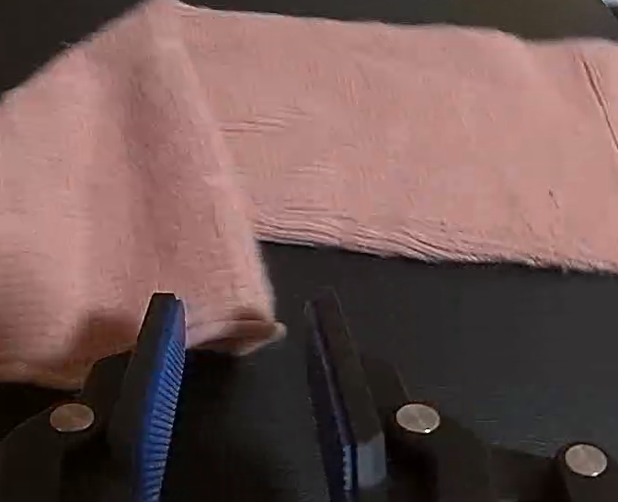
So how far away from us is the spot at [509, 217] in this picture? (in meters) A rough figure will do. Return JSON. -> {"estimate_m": 0.20}
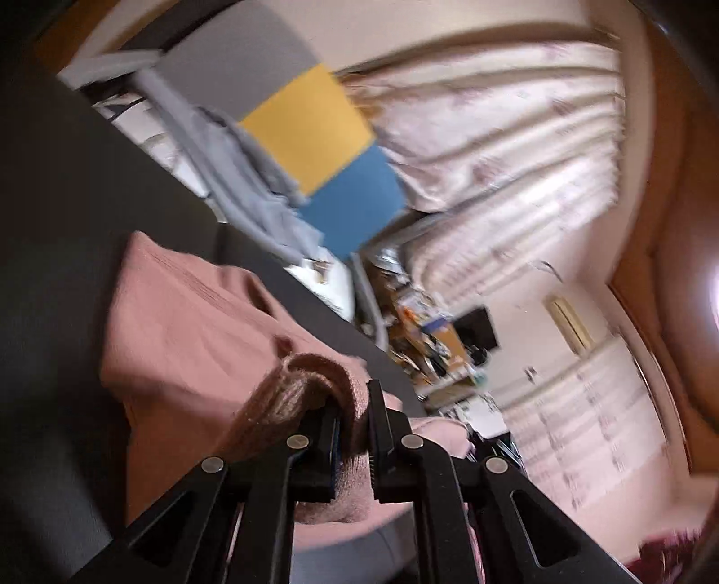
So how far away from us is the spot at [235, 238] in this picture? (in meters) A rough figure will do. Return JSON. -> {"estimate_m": 0.41}
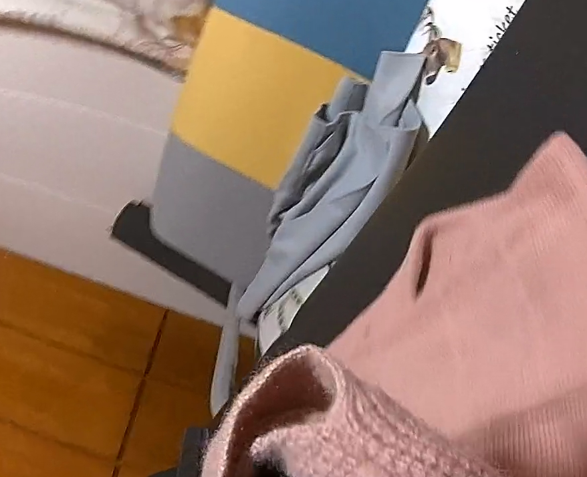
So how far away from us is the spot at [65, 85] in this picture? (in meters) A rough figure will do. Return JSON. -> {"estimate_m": 1.12}
